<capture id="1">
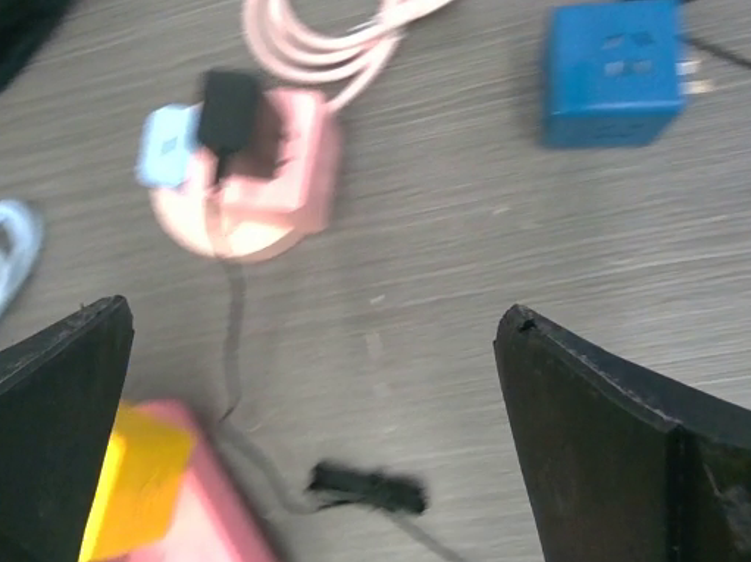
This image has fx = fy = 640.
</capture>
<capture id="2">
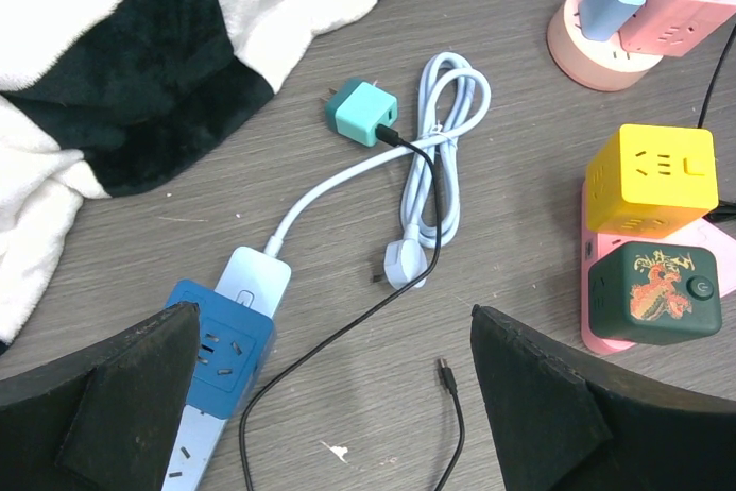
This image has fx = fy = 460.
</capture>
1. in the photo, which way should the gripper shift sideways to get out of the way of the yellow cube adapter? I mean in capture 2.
left
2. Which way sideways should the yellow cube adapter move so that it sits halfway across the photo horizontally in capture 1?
right
